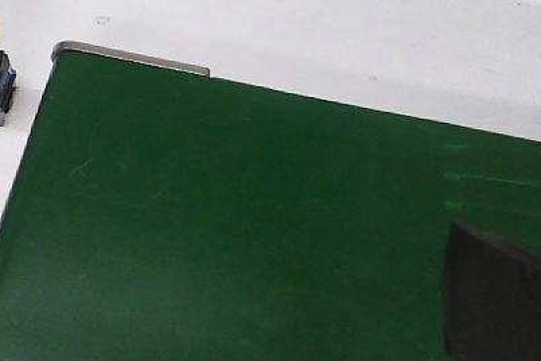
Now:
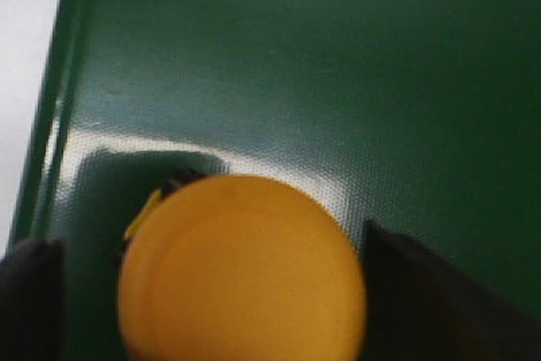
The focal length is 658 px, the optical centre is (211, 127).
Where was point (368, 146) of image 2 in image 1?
[214, 179]
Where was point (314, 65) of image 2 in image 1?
[183, 137]
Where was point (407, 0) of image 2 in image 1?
[235, 106]
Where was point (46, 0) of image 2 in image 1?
[26, 133]
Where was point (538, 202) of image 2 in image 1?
[315, 212]
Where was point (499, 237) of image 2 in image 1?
[293, 231]
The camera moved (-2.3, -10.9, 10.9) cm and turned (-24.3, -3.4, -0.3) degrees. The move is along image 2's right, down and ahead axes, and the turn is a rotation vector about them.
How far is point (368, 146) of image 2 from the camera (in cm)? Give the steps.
In image 1: (214, 179)
Lens distortion: small
Corrected for the turn = (214, 179) rotated by (24.3, 3.4, 0.3) degrees = (256, -110)
Parallax in y = -110 - 146 = -256 px
Pixels from centre = -110 - 127 = -237 px
Depth = (focal length * move down - pixels from centre * move ahead) / parallax = (658 * (-10.9) - (-237) * 10.9) / (-256) = (-7172.2 - (-2583.3)) / (-256) = -4588.9 / (-256) = 17.9 cm
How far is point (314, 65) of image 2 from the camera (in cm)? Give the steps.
In image 1: (183, 137)
Lens distortion: small
Corrected for the turn = (183, 137) rotated by (24.3, 3.4, 0.3) degrees = (223, -158)
Parallax in y = -158 - 65 = -223 px
Pixels from centre = -158 - 127 = -285 px
Depth = (focal length * move down - pixels from centre * move ahead) / parallax = (658 * (-10.9) - (-285) * 10.9) / (-223) = (-7172.2 - (-3106.5)) / (-223) = -4065.7 / (-223) = 18.2 cm
